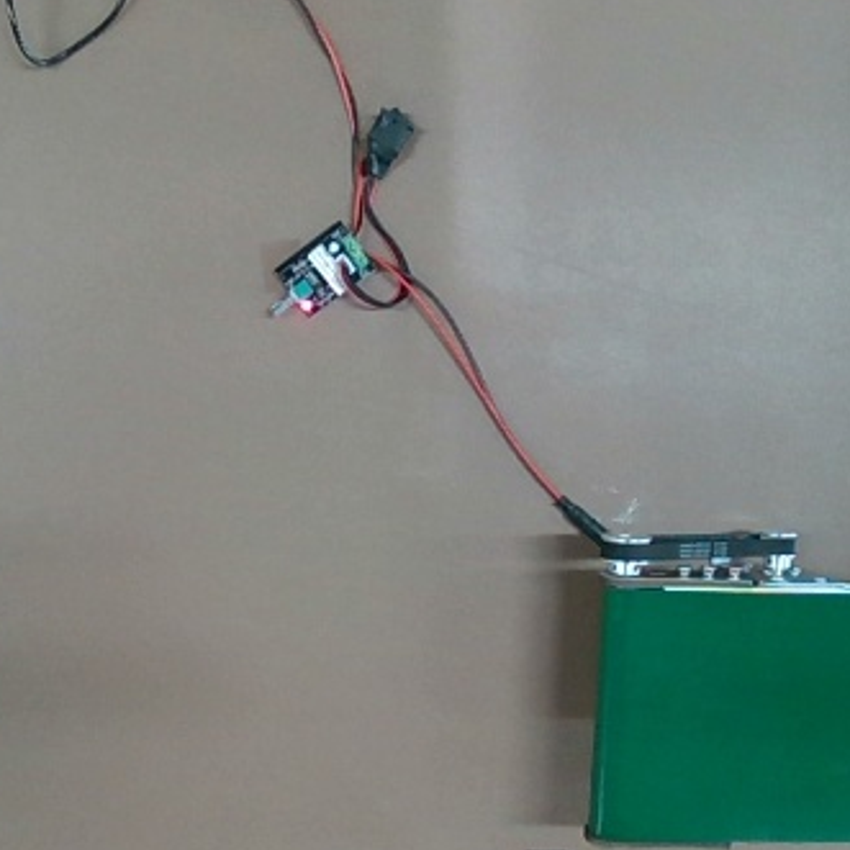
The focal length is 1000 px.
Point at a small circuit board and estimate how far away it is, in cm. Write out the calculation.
Pixel: (332, 260)
Edges: (270, 311), (358, 244)
Apparent span = √((358 - 270)² + (311 - 244)²) = 111 px
Actual span ≈ 6.5 cm
Depth = focal length × actual span / apparent span = 1000 × 6.5 / 111 = 58.6 cm
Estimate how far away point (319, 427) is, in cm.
61.0
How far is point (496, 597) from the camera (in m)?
0.624
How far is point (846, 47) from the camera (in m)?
0.581
